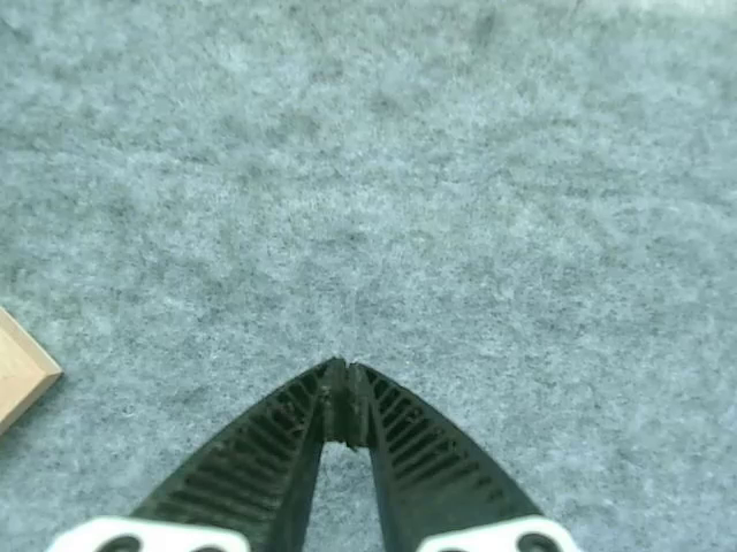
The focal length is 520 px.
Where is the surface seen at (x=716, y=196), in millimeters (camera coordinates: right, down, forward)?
(101, -25, 158)

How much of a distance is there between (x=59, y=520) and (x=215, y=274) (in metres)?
0.085

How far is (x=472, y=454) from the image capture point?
0.312ft

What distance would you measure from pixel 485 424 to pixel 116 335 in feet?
0.369

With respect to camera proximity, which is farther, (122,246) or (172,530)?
(122,246)

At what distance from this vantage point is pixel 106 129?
158 mm

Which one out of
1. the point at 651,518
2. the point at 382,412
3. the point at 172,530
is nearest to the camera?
the point at 172,530

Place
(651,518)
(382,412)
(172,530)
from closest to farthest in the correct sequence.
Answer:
(172,530)
(382,412)
(651,518)

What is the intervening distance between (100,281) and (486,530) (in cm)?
13.3

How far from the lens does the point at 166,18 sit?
16.0 centimetres

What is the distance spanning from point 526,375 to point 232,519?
10.1 centimetres

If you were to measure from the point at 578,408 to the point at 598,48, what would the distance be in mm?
110

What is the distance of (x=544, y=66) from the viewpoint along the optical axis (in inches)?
6.31

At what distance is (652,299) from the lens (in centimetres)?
15.7

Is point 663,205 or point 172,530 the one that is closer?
point 172,530

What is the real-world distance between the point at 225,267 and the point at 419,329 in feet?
0.201

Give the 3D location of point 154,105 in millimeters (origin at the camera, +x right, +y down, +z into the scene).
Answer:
(-69, -52, 159)

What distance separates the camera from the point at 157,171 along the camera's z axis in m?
0.157

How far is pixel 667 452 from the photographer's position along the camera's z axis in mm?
153

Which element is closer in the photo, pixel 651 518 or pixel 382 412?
pixel 382 412

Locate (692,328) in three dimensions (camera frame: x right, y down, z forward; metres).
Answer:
(0.093, 0.015, 0.156)

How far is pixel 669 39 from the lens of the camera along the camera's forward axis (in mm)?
161

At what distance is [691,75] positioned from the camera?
0.526ft
